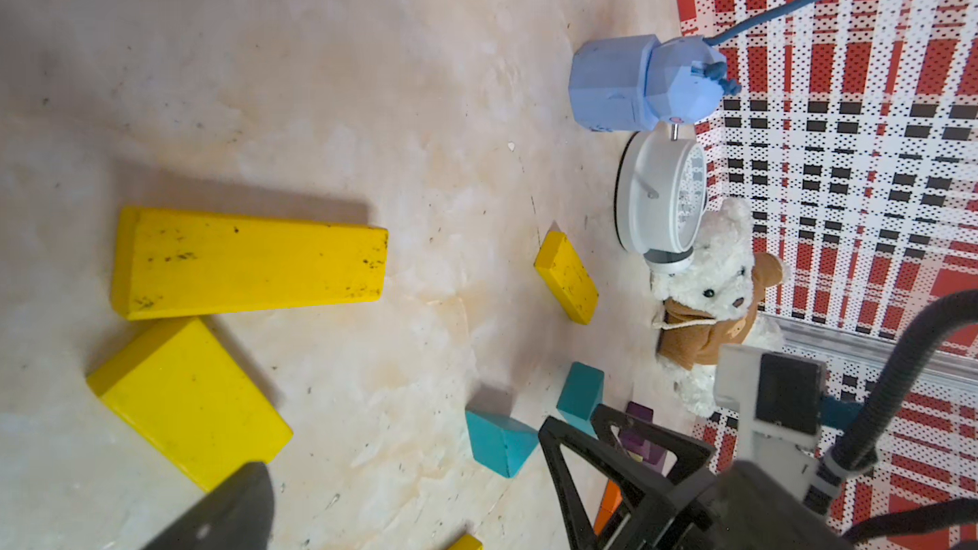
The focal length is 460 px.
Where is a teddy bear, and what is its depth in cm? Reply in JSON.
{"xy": [712, 296], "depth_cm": 52.4}
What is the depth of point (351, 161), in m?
0.195
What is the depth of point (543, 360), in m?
0.355
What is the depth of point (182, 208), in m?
0.147
